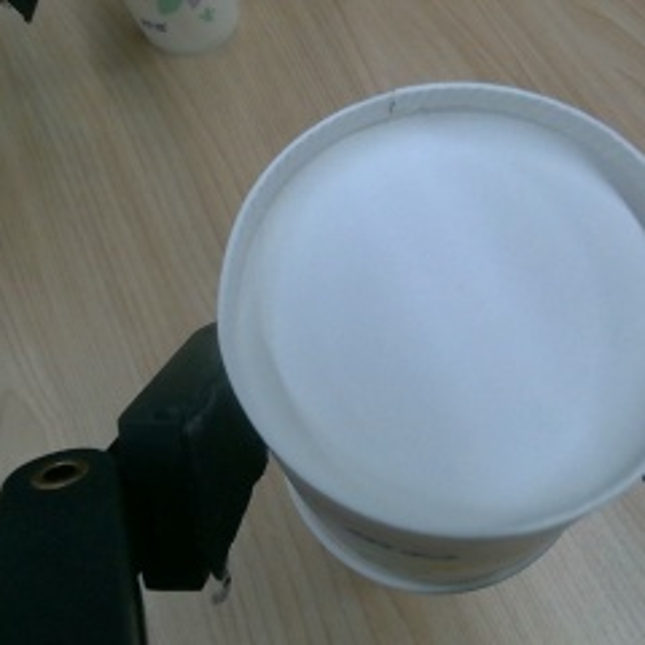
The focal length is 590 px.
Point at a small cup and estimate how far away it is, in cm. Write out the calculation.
Pixel: (178, 33)
Opposite edges: (141, 26), (235, 26)
Size in pixels = 235 - 141 = 94 px
Actual size: about 4.7 cm
Depth = focal length * actual size / size in pixels = 590 * 4.7 / 94 = 29.5 cm
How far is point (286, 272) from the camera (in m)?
0.077
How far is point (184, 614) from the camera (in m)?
0.217
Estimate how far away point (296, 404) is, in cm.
7.1
